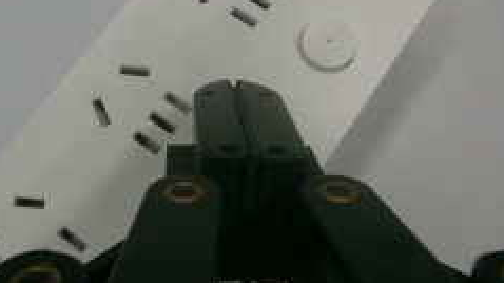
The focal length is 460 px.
- Give your best guess for how wide the round button is. Report lengths in centimeters. Leave out the unit.
= 1.5
- distance the power strip at (283, 3) and the round button at (330, 43)
Report lengths in centimeters. Leave out the unit.
= 1.7
- What depth does the camera see the round button at (centimeters)? Leave out the unit.
= 11.8
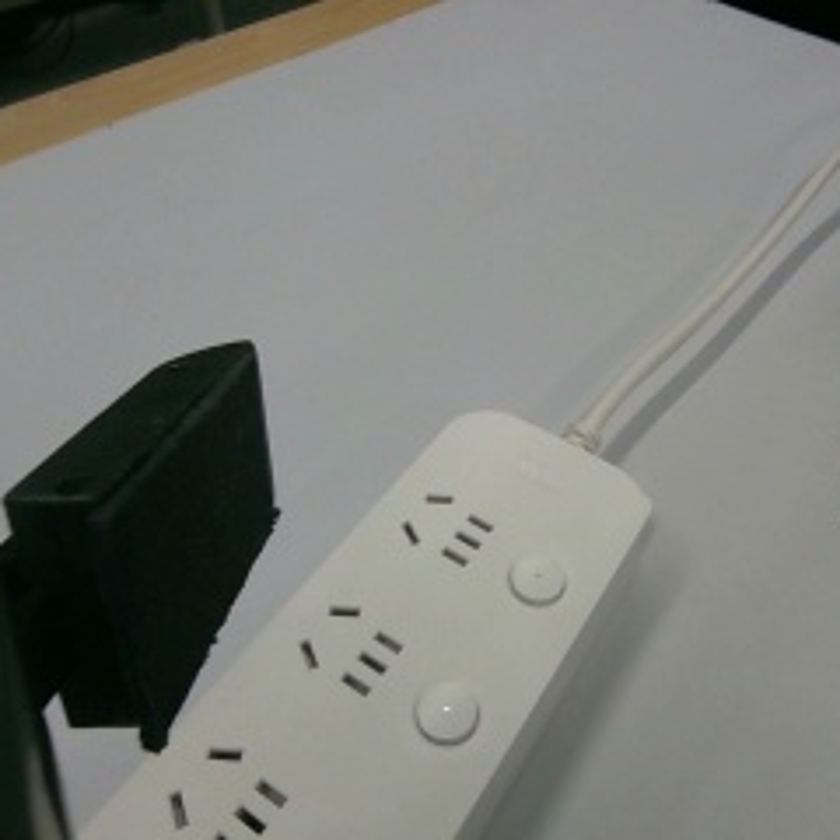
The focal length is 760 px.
- distance the round button at (449, 712) and the power strip at (362, 733)
Report lengths in centimeters. Leave out the unit.
= 2.0
- What depth does the camera see the round button at (449, 712) at (centimeters)? Leave out the unit.
= 17.6
